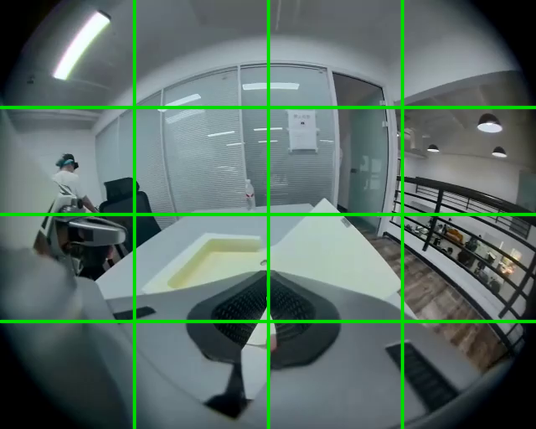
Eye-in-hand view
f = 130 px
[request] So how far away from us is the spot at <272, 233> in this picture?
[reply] 585 millimeters
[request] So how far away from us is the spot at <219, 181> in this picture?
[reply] 1449 millimeters
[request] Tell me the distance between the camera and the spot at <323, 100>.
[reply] 1141 millimeters
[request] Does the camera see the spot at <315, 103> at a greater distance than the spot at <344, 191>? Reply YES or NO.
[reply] NO
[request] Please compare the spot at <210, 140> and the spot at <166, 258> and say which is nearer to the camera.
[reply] The spot at <166, 258>
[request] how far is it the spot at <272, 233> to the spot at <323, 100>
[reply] 1648 millimeters
